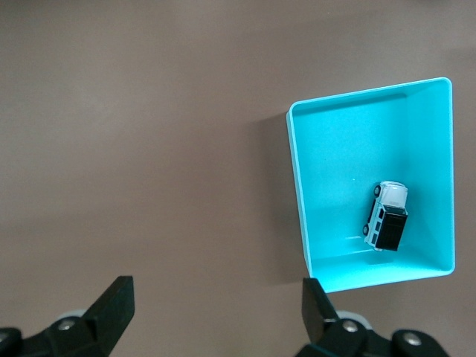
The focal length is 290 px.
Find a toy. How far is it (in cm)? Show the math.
Pixel: (382, 230)
Edges: (377, 250), (396, 182)
Span in pixels = sqrt((396 - 377)^2 + (250 - 182)^2) = 71 px
Real span: about 12.9 cm
Depth = focal length * real span / span in pixels = 290 * 12.9 / 71 = 52.7 cm
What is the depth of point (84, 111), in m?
0.527
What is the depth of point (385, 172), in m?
0.548
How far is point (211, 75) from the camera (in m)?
0.514
